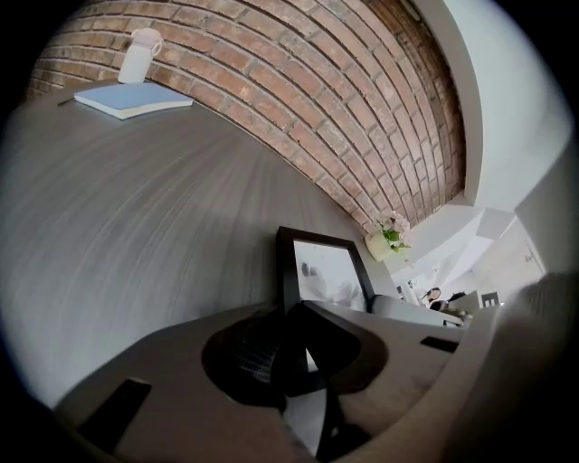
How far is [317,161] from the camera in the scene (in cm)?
40.9

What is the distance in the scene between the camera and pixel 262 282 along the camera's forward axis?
11.1 cm

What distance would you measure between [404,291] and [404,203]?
110.0cm

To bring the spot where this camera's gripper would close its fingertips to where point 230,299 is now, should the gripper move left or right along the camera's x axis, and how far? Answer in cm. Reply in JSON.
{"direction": "left", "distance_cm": 5.0}

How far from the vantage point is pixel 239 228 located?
12.8 centimetres

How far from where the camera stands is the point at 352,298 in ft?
0.424

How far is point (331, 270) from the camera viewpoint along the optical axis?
0.469ft

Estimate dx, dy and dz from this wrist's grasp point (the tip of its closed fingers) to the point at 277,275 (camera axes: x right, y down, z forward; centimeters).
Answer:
(-2.1, -1.1, 1.9)

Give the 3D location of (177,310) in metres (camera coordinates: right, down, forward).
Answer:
(-0.065, 0.046, 0.059)

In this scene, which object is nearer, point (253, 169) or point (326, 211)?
point (253, 169)

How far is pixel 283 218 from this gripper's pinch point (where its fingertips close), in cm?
11.2

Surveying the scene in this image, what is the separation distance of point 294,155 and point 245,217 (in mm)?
340

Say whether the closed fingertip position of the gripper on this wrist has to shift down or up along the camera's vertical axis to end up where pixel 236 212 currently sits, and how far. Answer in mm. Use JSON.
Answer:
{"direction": "up", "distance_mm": 74}

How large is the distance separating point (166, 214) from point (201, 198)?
0.124 ft

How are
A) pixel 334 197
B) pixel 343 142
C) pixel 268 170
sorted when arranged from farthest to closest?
pixel 334 197 → pixel 343 142 → pixel 268 170

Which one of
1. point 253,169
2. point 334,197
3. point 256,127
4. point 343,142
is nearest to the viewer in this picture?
point 253,169

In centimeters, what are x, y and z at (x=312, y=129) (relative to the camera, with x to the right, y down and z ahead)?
(6.5, -29.7, 33.7)

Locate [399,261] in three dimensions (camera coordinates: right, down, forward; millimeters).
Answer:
(685, 186, 713)

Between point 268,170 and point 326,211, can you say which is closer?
point 268,170

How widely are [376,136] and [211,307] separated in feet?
1.846

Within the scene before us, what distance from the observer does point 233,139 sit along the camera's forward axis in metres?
0.238

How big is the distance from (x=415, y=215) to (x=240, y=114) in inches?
37.91

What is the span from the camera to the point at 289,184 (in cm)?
29.0

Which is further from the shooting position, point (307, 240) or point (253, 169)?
point (253, 169)

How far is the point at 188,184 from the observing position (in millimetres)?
111

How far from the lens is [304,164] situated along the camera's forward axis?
414mm

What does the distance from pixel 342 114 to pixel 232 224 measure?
1.403 feet
